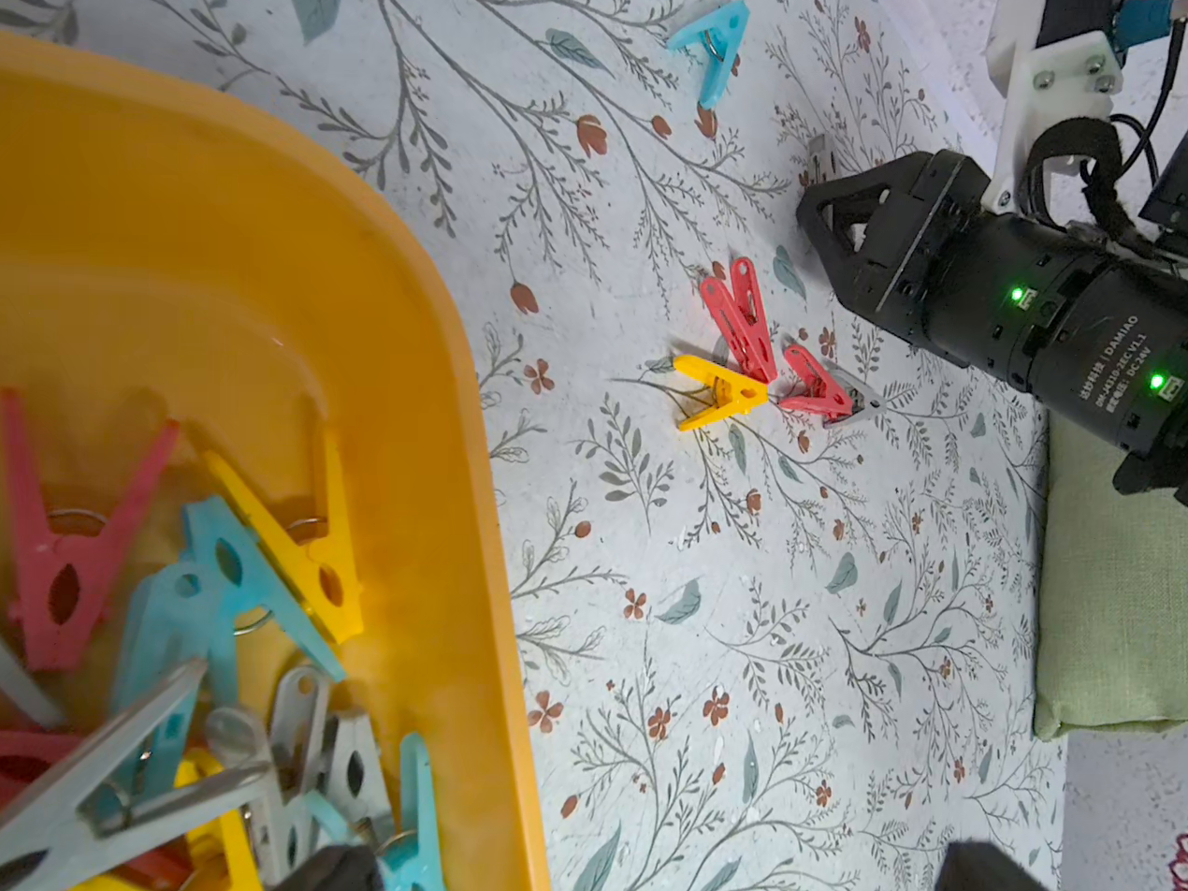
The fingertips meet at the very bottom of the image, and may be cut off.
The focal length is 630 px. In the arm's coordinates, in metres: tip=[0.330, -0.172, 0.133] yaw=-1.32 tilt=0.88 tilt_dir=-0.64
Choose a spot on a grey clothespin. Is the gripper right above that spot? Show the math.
Grey clothespin: at (40, 848)
Where the gripper would land: (408, 730)
Error right in the image ≈ -0.072 m
Error up in the image ≈ -0.005 m
Image right, in the arm's axes = (cos(yaw), sin(yaw)) = (cos(-1.32), sin(-1.32)) = (0.248, -0.969)
Image up, in the arm's axes = (-sin(yaw), cos(yaw)) = (0.969, 0.248)
Move = error right × image right + error up × image up = -0.072 × (0.248, -0.969) + (-0.005) × (0.969, 0.248) = (-0.023, 0.069) m
New position = tip + move = (0.330, -0.172) + (-0.023, 0.069) = (0.307, -0.103) m
Distance to move = √((-0.023)² + 0.069²) = 0.073 m
Lined up (within 0.02 m)? 0.073 ≥ 0.02, so no
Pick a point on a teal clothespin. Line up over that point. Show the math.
Teal clothespin: at (714, 33)
Where the gripper would land: (408, 730)
Error right in the image ≈ 0.145 m
Error up in the image ≈ 0.273 m
Image right, in the arm's axes = (cos(yaw), sin(yaw)) = (cos(-1.32), sin(-1.32)) = (0.248, -0.969)
Image up, in the arm's axes = (-sin(yaw), cos(yaw)) = (0.969, 0.248)
Move = error right × image right + error up × image up = 0.145 × (0.248, -0.969) + 0.273 × (0.969, 0.248) = (0.300, -0.073) m
New position = tip + move = (0.330, -0.172) + (0.300, -0.073) = (0.630, -0.245) m
Distance to move = √(0.300² + (-0.073)²) = 0.309 m
Already lined up (within 0.02 m)? 0.309 ≥ 0.02, so no
